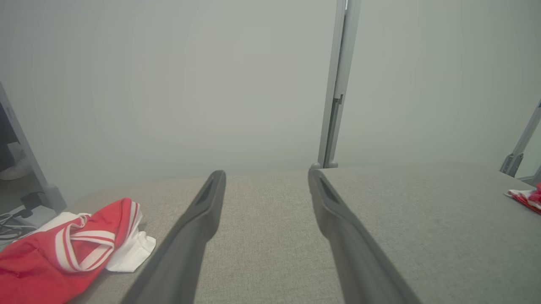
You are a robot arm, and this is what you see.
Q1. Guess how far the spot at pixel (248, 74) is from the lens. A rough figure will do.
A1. 65 cm

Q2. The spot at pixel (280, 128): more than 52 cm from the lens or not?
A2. yes

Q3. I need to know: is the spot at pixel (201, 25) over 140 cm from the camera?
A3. no

